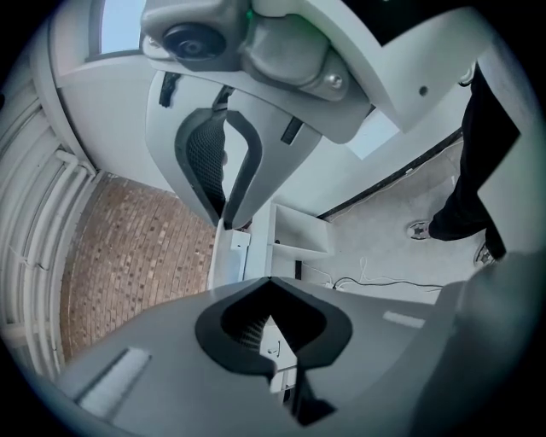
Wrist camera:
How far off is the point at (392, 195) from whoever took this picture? It's roughly 74.3 cm from the lens.
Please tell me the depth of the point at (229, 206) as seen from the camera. The point at (229, 206) sits about 10.6 cm away.
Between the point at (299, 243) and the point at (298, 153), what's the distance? Roughly 126.7 cm in a straight line.
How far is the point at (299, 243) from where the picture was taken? Maybe 128.9 cm.
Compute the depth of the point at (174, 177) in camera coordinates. 8.3 cm or so.
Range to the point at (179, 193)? I'd say 9.4 cm.
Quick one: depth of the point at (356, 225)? That's 96.3 cm.
